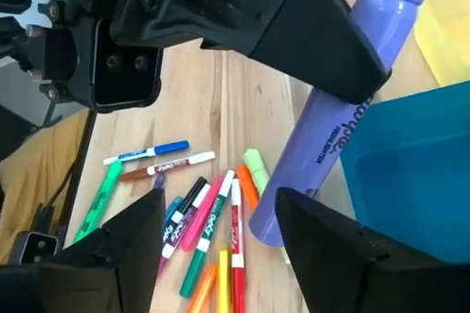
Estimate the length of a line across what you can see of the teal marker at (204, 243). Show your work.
Actual size ≈ 13.5 cm
Endpoints: (184, 297), (231, 171)
Apparent size = √((231 − 184)² + (297 − 171)²) = 134 px
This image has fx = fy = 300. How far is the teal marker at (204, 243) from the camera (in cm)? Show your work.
Distance from the camera = focal length × actual size / apparent size = 300 × 13.5 / 134 = 30.2 cm
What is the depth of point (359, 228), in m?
0.073
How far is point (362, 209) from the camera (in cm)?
25.8
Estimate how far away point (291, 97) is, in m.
0.346
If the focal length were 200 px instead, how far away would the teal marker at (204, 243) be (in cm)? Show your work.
Distance from the camera = focal length × actual size / apparent size = 200 × 13.5 / 134 = 20.1 cm
